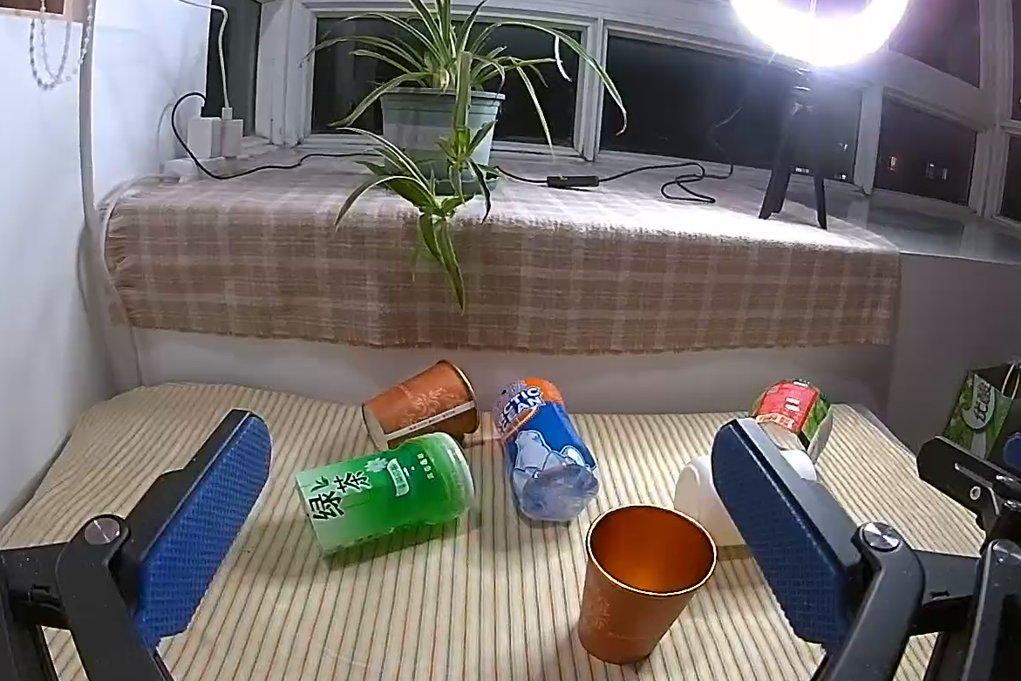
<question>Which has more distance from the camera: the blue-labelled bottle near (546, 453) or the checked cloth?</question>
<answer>The checked cloth is the more distant one.</answer>
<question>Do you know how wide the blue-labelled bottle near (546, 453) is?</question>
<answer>Just about 2.2 in.</answer>
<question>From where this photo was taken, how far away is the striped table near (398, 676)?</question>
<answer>Depth: 9.1 in.</answer>
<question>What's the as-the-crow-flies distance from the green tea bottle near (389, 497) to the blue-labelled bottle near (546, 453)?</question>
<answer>About 4.4 in.</answer>
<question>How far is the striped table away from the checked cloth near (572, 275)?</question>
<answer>About 14.4 in apart.</answer>
